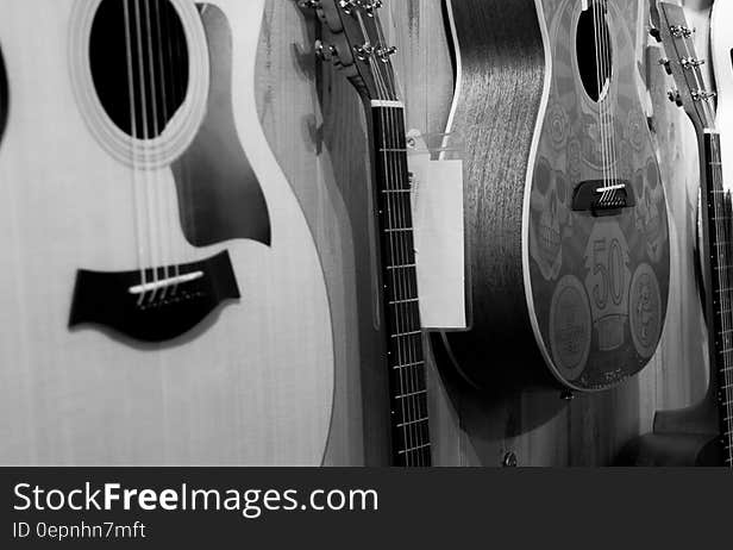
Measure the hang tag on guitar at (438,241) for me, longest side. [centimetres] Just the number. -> 17
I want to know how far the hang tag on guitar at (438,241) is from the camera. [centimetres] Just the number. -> 175
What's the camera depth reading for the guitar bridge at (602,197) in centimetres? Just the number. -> 190
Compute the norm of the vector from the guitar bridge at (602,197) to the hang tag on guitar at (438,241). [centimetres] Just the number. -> 22
